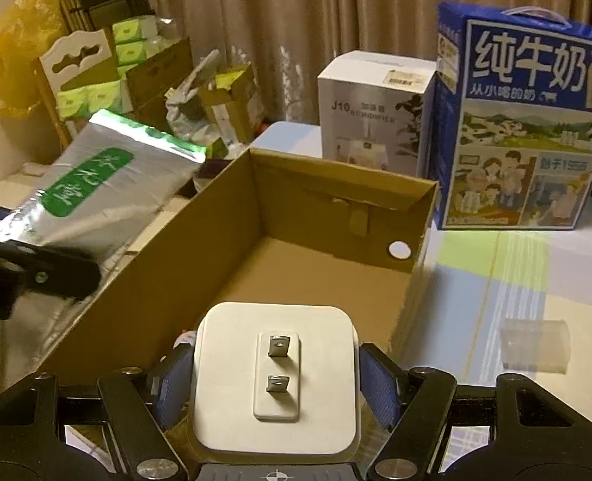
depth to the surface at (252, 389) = 4.6 inches
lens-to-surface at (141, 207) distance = 7.5 inches
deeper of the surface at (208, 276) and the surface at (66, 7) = the surface at (66, 7)
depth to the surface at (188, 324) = 16.2 inches
